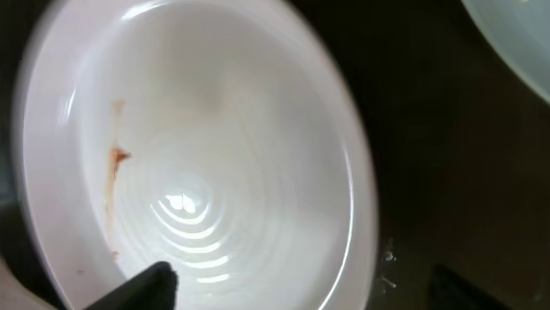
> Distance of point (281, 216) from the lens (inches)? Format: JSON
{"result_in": 5.9}
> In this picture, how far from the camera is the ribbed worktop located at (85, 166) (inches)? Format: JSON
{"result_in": null}
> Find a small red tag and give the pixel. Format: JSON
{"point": null}
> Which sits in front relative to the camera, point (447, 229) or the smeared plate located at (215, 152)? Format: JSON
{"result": "point (447, 229)"}
